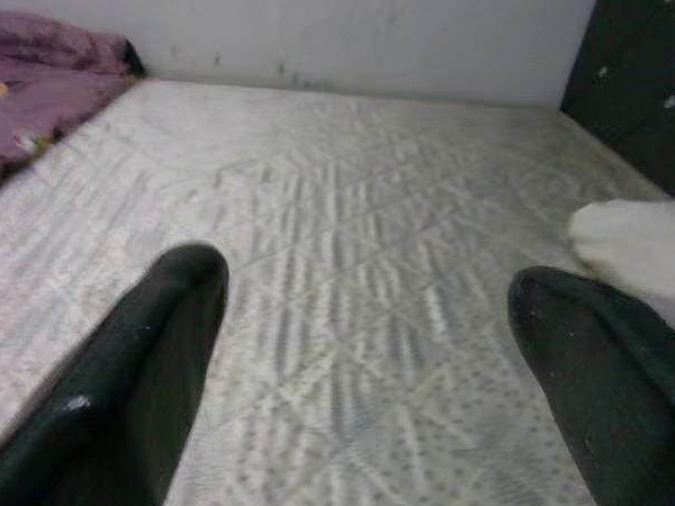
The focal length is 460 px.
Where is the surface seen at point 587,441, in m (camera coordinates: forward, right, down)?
(0.077, 0.042, 0.032)

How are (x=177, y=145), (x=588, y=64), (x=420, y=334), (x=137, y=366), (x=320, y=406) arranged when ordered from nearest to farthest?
(x=137, y=366)
(x=320, y=406)
(x=420, y=334)
(x=177, y=145)
(x=588, y=64)

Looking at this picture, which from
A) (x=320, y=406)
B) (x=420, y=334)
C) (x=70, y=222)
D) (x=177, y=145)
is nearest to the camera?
(x=320, y=406)

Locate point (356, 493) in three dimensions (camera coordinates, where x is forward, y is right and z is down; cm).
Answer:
(40.0, 1.6, 21.1)

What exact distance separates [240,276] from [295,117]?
2.016ft

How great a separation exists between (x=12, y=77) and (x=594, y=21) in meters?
1.461

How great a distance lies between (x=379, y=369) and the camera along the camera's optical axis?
20.17 inches

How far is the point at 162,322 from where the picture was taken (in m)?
0.070

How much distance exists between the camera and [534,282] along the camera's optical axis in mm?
91

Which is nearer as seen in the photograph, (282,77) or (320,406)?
(320,406)

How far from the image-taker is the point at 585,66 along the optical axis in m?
1.205

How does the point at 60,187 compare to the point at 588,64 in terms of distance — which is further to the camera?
the point at 588,64

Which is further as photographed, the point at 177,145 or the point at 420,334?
the point at 177,145

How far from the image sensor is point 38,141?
870 millimetres

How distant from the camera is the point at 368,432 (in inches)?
17.65

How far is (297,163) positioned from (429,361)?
523 mm

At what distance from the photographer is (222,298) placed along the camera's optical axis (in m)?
0.102

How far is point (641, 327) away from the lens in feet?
0.223

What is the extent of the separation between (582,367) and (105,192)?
829 mm

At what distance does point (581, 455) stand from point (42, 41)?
1.448 m

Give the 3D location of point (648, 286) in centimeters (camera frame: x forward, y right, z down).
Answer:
(58.5, 40.4, 4.3)

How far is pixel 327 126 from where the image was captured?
3.562 ft

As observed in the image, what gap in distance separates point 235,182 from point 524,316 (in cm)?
77.8
